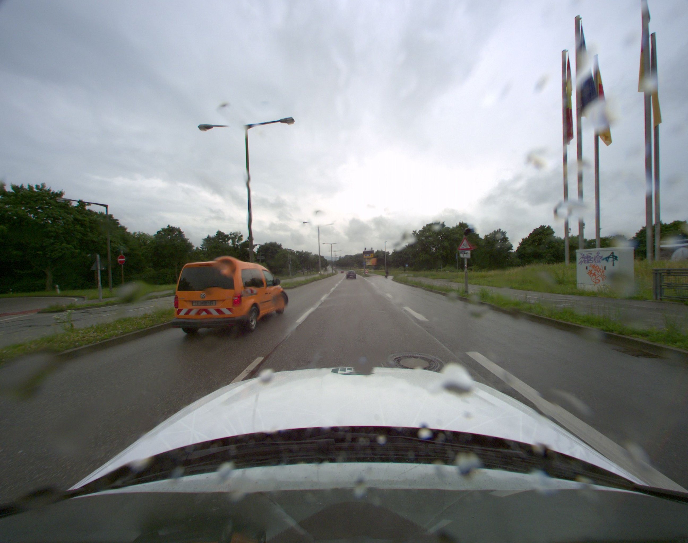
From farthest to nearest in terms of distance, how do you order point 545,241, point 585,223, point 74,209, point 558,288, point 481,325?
point 545,241, point 74,209, point 585,223, point 558,288, point 481,325

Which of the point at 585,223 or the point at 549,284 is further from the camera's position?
the point at 585,223

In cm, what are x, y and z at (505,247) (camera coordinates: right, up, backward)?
(4026, 561, -6622)

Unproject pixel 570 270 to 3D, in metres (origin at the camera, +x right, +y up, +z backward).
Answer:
(13.60, -0.04, -15.82)

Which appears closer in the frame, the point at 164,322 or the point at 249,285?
the point at 164,322

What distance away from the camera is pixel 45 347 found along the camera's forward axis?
4.64 metres

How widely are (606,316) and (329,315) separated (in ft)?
23.0

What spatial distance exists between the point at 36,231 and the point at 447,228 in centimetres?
6600

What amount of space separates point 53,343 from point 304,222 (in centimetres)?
4472

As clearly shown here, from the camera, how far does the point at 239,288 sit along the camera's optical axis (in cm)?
558

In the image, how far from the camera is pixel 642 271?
14814 millimetres

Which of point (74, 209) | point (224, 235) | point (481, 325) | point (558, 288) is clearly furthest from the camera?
point (224, 235)

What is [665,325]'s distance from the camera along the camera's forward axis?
15.5 ft

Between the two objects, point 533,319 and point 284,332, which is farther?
point 533,319

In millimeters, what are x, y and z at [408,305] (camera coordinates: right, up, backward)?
(2444, -1430, -10535)

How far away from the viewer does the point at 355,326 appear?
673 centimetres

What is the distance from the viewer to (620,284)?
1099 cm

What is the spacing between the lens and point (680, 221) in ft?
175

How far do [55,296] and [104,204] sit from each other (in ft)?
47.3

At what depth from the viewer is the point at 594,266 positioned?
12132mm

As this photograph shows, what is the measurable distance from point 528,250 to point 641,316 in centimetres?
7384

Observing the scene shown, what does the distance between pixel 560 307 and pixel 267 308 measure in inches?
336

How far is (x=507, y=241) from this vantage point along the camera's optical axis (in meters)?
68.1
